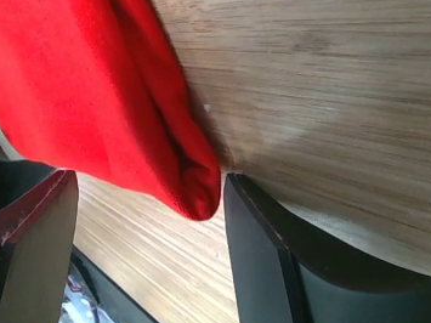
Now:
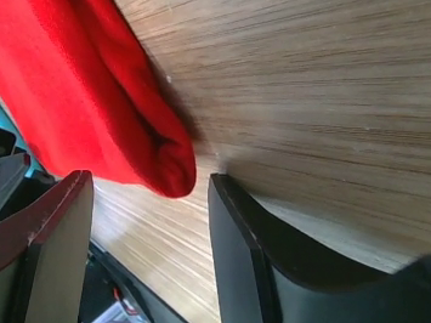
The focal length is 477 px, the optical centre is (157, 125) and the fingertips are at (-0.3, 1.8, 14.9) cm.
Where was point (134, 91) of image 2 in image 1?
[172, 116]
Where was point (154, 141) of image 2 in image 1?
[181, 163]
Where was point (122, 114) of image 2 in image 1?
[154, 135]
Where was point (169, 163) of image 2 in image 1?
[196, 187]
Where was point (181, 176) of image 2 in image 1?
[208, 202]
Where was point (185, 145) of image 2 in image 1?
[214, 171]
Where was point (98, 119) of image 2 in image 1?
[130, 138]
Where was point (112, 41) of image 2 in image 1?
[157, 65]
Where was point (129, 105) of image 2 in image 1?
[164, 128]
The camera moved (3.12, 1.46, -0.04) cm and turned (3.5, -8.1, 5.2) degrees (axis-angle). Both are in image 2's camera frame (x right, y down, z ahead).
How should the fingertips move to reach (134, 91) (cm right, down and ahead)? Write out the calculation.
In image 1: (172, 116)
Lens distortion: small
Corrected for the turn = (172, 116) rotated by (-3.5, 8.1, -5.2) degrees = (241, 141)
Disparity in x = 241 - 134 = 107 px
Pixels from centre = 241 - 157 = 84 px
Depth = (focal length * move right - pixels from centre * move ahead) / disparity = (477 * 3.12 - 84 * (-0.04)) / 107 = (1488.24 - (-3.36)) / 107 = 1491.6 / 107 = 13.9 cm
Right of the camera = (x - centre x) * depth / focal length = (134 - 157) * 13.9 / 477 = -0.7 cm
Down from the camera = (y - centre y) * depth / focal length = (91 - 125) * 13.9 / 477 = -1.0 cm
From the fingertips = (right, down, depth) - fingertips = (-0.7, -1.0, 13.9) - (-0.3, 1.8, 14.9) = (-0.4, -2.8, -1.0) cm
Is that point where the fingertips would close? no
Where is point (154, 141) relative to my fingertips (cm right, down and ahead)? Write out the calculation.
In image 1: (181, 163)
Lens distortion: small
Corrected for the turn = (181, 163) rotated by (-3.5, 8.1, -5.2) degrees = (255, 188)
Disparity in x = 255 - 154 = 101 px
Pixels from centre = 255 - 157 = 98 px
Depth = (focal length * move right - pixels from centre * move ahead) / disparity = (477 * 3.12 - 98 * (-0.04)) / 101 = (1488.24 - (-3.92)) / 101 = 1492.16 / 101 = 14.8 cm
Right of the camera = (x - centre x) * depth / focal length = (154 - 157) * 14.8 / 477 = -0.1 cm
Down from the camera = (y - centre y) * depth / focal length = (141 - 125) * 14.8 / 477 = 0.5 cm
From the fingertips = (right, down, depth) - fingertips = (-0.1, 0.5, 14.8) - (-0.3, 1.8, 14.9) = (0.2, -1.3, -0.1) cm
Is that point where the fingertips would close? maybe
